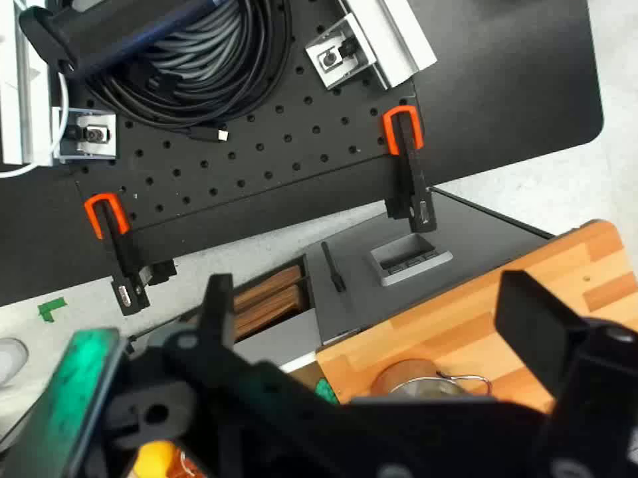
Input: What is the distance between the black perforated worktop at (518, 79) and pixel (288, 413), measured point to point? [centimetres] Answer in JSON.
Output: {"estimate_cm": 42.4}
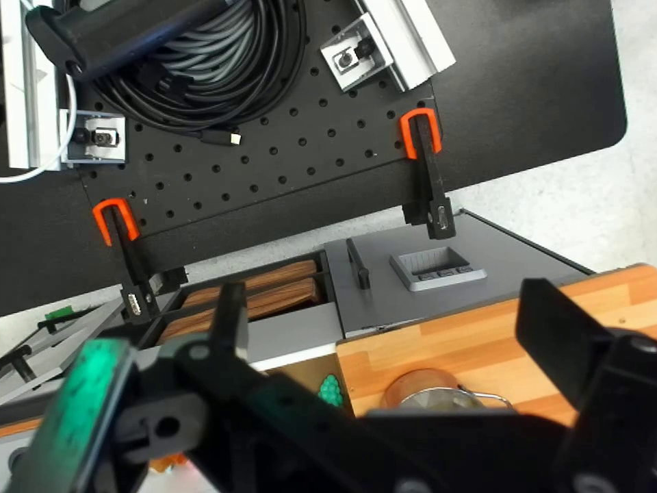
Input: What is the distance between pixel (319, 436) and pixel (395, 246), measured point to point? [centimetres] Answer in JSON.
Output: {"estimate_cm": 89.6}
